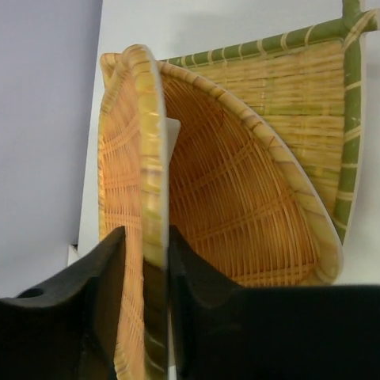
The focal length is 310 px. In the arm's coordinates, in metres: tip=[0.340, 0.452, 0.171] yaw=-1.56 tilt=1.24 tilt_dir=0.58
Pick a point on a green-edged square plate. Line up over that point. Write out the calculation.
Green-edged square plate: at (297, 79)
Spot straight below the gripper: (256, 225)
Gap right in the image ≈ 0.029 m
Gap up in the image ≈ 0.083 m
Image right, in the arm's axes = (cos(yaw), sin(yaw)) = (cos(-1.56), sin(-1.56)) = (0.011, -1.000)
Image up, in the arm's axes = (-sin(yaw), cos(yaw)) = (1.000, 0.011)
Move = gap right × image right + gap up × image up = 0.029 × (0.011, -1.000) + 0.083 × (1.000, 0.011) = (0.083, -0.028) m
New position = tip + move = (0.340, 0.452) + (0.083, -0.028) = (0.423, 0.424) m
Distance to move = √(0.083² + (-0.028)²) = 0.088 m
Lined up before the move (within 0.02 m)? 0.088 ≥ 0.02, so no
